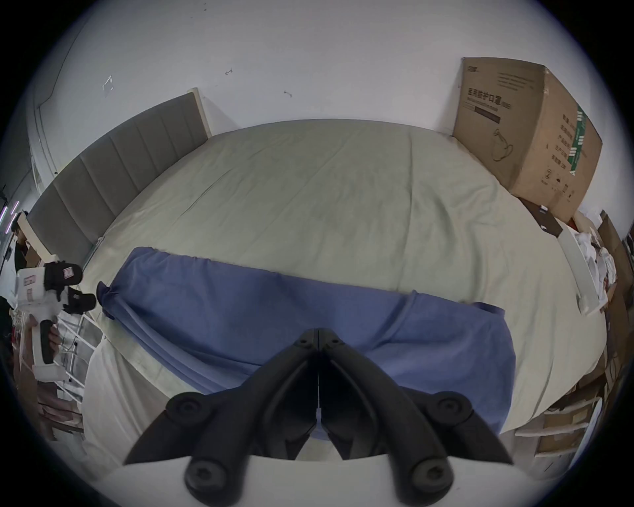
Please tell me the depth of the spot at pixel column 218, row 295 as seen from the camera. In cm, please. 22.2cm.
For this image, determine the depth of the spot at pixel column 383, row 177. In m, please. It's 0.391m away.
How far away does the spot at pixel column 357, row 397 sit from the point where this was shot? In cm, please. Roughly 5.5cm from the viewpoint.
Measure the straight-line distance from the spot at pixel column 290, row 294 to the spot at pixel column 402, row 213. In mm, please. Close to 239mm.
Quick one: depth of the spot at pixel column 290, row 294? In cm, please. 21.7cm, roughly.
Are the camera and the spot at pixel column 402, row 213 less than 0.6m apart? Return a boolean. True
